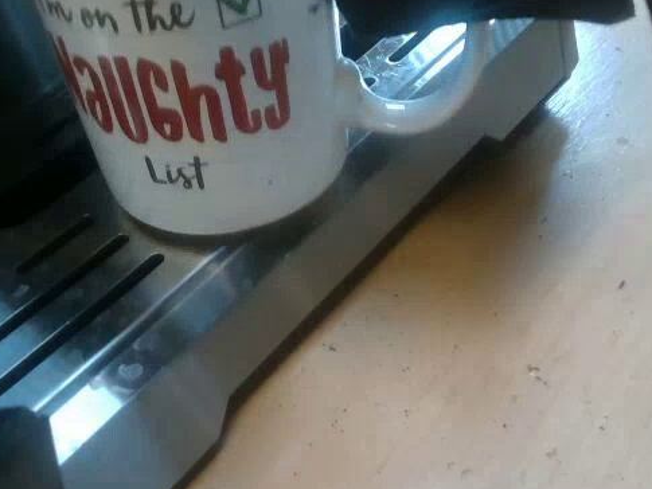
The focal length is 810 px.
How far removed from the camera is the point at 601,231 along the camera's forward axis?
315 mm

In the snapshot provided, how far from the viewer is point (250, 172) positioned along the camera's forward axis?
9.08 inches

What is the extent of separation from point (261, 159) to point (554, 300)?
5.00 inches

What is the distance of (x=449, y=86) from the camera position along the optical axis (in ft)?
0.821

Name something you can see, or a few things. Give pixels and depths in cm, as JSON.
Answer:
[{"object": "table", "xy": [484, 353], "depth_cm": 27.8}]

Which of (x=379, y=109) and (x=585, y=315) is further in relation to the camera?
(x=585, y=315)

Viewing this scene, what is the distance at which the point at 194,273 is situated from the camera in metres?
0.241

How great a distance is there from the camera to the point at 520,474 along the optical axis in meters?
0.246

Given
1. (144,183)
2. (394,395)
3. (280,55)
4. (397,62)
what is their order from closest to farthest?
1. (280,55)
2. (144,183)
3. (394,395)
4. (397,62)

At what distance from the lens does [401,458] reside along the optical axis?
0.828 ft

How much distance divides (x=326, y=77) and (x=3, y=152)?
0.126 meters

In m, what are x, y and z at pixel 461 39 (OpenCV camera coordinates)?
(0.052, -0.079, 0.316)

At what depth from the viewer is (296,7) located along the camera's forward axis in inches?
8.07

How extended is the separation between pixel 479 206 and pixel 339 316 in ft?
0.259

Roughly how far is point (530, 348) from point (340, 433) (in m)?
0.072

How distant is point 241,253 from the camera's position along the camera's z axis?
24.7 cm

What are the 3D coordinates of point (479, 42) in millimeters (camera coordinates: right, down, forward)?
(45, -60, 244)

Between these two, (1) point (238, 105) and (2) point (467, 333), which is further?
(2) point (467, 333)
